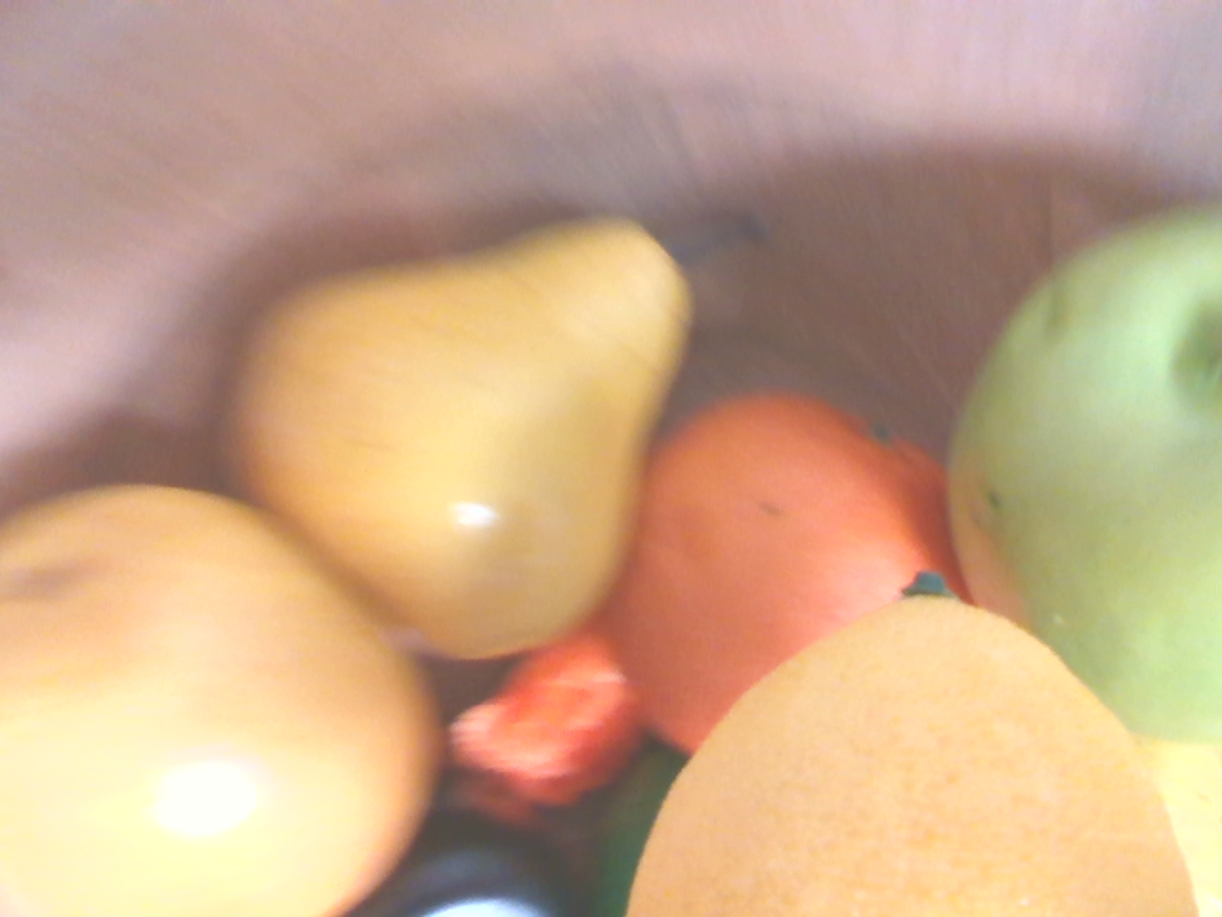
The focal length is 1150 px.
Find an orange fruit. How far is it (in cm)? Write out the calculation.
Pixel: (787, 520)
Endpoints: (610, 631), (923, 451)
Size in pixels = √((923 − 610)² + (631 − 451)²) = 361 px
Real size ≈ 7.1 cm
Distance from the camera = focal length × real size ÷ size in pixels = 1150 × 7.1 ÷ 361 = 22.6 cm
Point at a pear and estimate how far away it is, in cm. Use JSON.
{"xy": [447, 415], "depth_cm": 19.5}
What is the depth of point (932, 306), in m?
0.24
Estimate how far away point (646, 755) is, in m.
0.24
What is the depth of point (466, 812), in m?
0.24
